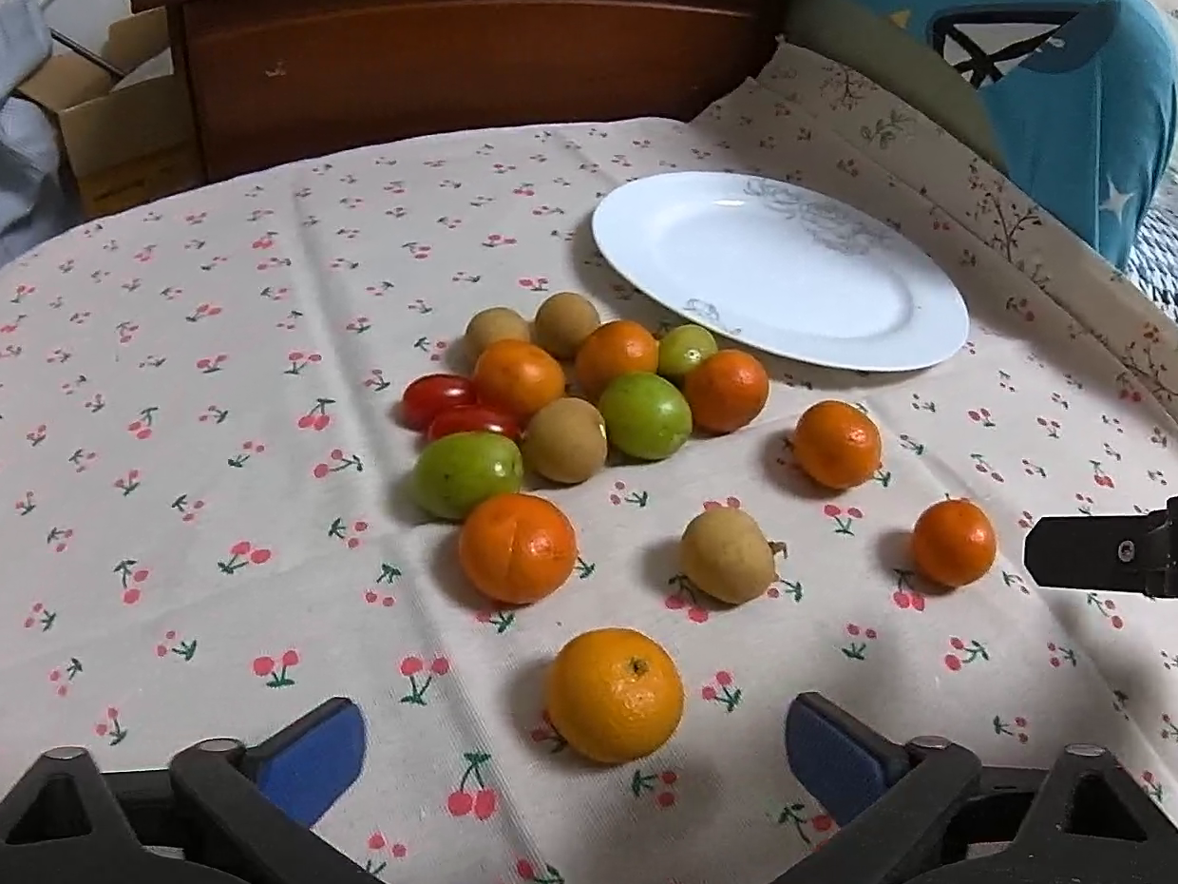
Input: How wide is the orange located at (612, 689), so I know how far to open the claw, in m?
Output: 0.034
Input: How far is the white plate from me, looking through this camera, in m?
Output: 0.348
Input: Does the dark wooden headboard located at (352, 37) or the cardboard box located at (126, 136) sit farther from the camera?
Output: cardboard box
